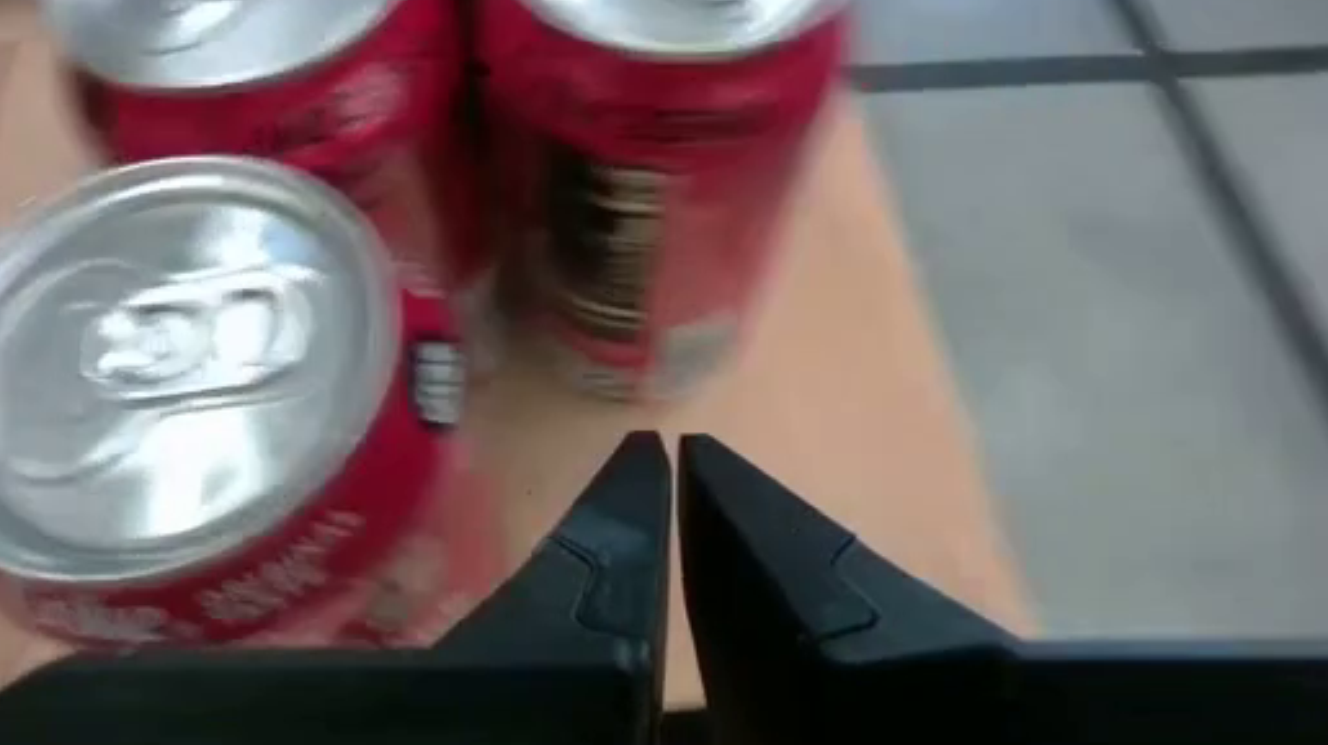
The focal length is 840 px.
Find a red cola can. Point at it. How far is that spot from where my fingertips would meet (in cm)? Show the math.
Where the fingertips would meet: pixel (690, 473), depth ≈ 10.9 cm
Red cola can: pixel (661, 16), depth ≈ 12.3 cm
Forward = object depth - fingertip depth = 12.3 - 10.9 = 1.4 cm
Right of the fingertips ≈ -0.3 cm
Down from the fingertips ≈ -6.5 cm
Straight-line distance = sqrt(forward^2 + right^2 + down^2) = sqrt(1.4^2 + (-0.3)^2 + (-6.5)^2) = 6.7 cm
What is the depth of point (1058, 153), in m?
1.508
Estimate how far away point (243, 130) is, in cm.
11.9
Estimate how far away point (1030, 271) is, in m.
1.382
